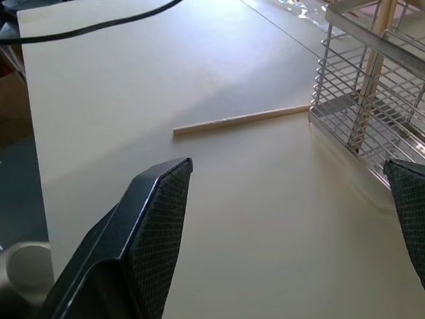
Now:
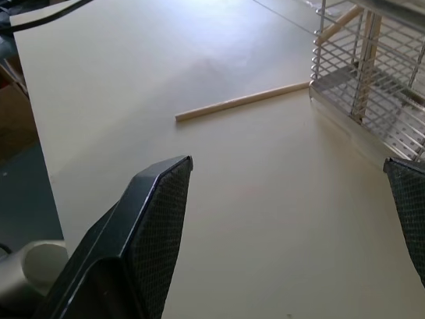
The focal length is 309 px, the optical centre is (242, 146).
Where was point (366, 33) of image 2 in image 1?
[368, 71]
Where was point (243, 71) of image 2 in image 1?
[245, 89]
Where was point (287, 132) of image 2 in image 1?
[283, 156]
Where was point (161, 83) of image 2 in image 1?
[162, 94]
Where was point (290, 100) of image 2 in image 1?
[289, 123]
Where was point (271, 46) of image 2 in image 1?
[275, 65]
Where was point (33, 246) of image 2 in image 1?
[19, 248]
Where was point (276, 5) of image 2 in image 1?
[284, 23]
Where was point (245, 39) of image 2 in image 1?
[249, 55]
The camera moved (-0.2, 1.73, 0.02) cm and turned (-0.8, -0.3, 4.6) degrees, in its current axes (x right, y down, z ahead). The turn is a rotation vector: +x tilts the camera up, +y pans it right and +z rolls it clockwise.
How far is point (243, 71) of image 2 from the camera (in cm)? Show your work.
Same point in image 1: (245, 89)
Lens distortion: small
Corrected for the turn = (245, 89) rotated by (0.8, 0.3, -4.6) degrees = (242, 84)
Parallax in y = 84 - 71 = 13 px
Pixels from centre = 84 - 146 = -62 px
Depth = (focal length * move down - pixels from centre * move ahead) / parallax = (309 * 1.73 - (-62) * 0.02) / 13 = (534.57 - (-1.24)) / 13 = 535.81 / 13 = 41.2 cm
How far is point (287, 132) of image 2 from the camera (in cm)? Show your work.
Same point in image 1: (283, 156)
Lens distortion: small
Corrected for the turn = (283, 156) rotated by (0.8, 0.3, -4.6) degrees = (285, 148)
Parallax in y = 148 - 132 = 16 px
Pixels from centre = 148 - 146 = 2 px
Depth = (focal length * move down - pixels from centre * move ahead) / parallax = (309 * 1.73 - 2 * 0.02) / 16 = (534.57 - 0.04) / 16 = 534.53 / 16 = 33.4 cm
